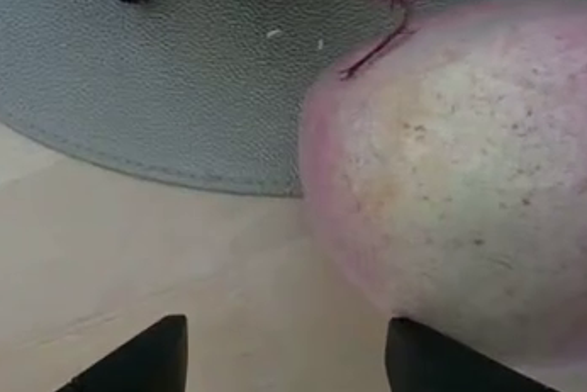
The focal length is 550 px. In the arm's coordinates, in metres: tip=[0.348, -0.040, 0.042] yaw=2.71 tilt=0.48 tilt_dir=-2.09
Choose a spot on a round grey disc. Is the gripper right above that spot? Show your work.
Round grey disc: pixel (111, 84)
Where the gripper would land: (264, 328)
Offset right in the picture ≈ -0.043 m
Offset up in the picture ≈ 0.068 m
Picture right, in the arm's axes = (cos(yaw), sin(yaw)) = (cos(2.71), sin(2.71)) = (-0.908, 0.418)
Picture up, in the arm's axes = (-sin(yaw), cos(yaw)) = (-0.418, -0.908)
Move = offset right * picture right + offset up * picture up = -0.043 * (-0.908, 0.418) + 0.068 * (-0.418, -0.908) = (0.011, -0.080) m
Target = tip + move = (0.348, -0.040) + (0.011, -0.080) = (0.359, -0.120) m
Length of the move = sqrt(0.011^2 + (-0.080)^2) = 0.081 m
Lined up (within 0.02 m)? 0.081 >= 0.02, so no
